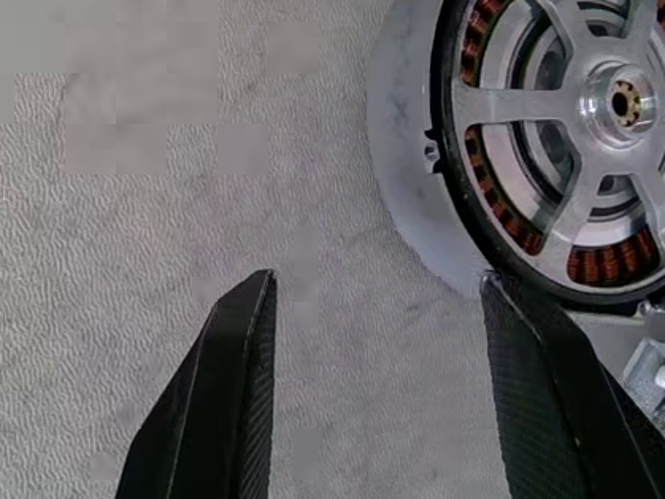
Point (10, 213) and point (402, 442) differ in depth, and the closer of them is point (10, 213).
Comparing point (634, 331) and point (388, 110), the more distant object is point (634, 331).
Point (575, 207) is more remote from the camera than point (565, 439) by 6.3 centimetres.
